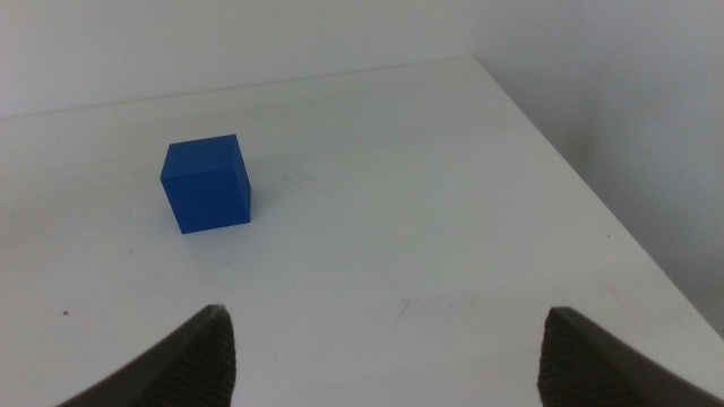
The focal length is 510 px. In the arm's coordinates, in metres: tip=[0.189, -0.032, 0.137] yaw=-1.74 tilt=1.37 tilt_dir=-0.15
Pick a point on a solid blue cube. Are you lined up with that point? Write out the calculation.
Solid blue cube: pixel (205, 179)
Spot straight below the gripper: below the picture
Gap right in the picture ≈ -0.125 m
Gap up in the picture ≈ 0.230 m
Picture right, in the arm's axes = (cos(yaw), sin(yaw)) = (cos(-1.74), sin(-1.74)) = (-0.168, -0.986)
Picture up, in the arm's axes = (-sin(yaw), cos(yaw)) = (0.986, -0.168)
Move = gap right × picture right + gap up × picture up = -0.125 × (-0.168, -0.986) + 0.230 × (0.986, -0.168) = (0.248, 0.085) m
Target = tip + move = (0.189, -0.032) + (0.248, 0.085) = (0.437, 0.053) m
Distance to move = √(0.248² + 0.085²) = 0.262 m
Lined up (within 0.02 m)? 0.262 ≥ 0.02, so no
